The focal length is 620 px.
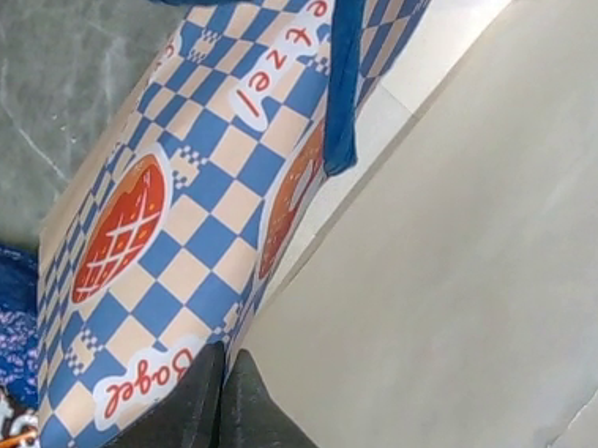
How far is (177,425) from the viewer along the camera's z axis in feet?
0.297

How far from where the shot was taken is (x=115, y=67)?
415 mm

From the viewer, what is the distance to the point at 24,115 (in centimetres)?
40.9

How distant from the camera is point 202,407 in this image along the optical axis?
0.323 feet

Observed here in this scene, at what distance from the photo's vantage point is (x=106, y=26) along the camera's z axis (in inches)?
16.36

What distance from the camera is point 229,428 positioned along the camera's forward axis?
91 millimetres

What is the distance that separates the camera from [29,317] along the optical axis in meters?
0.367

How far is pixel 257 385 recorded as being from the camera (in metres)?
0.112

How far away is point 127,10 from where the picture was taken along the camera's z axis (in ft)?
1.368

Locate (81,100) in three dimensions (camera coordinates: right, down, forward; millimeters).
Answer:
(-146, -82, 412)
